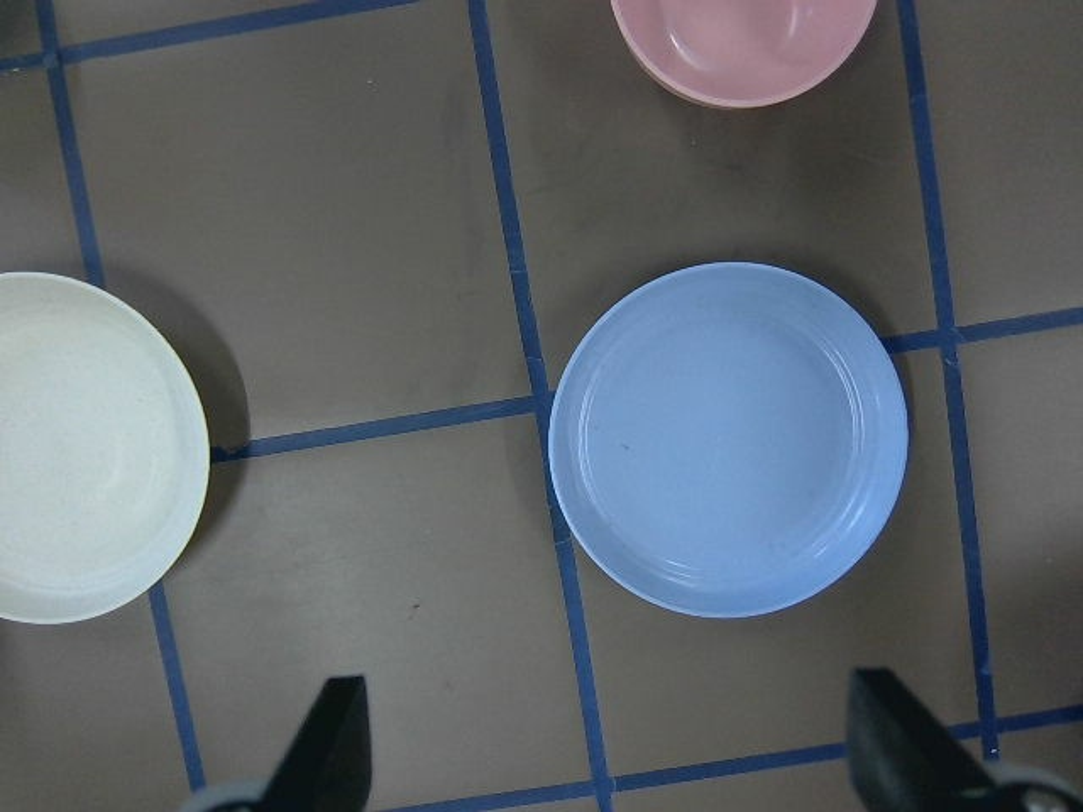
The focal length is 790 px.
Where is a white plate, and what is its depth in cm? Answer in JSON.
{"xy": [728, 432], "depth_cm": 45.8}
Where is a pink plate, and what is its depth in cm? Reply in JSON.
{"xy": [716, 51], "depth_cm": 43.6}
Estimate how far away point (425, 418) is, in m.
0.466
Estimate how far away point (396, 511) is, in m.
0.471
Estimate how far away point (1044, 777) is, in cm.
48.1
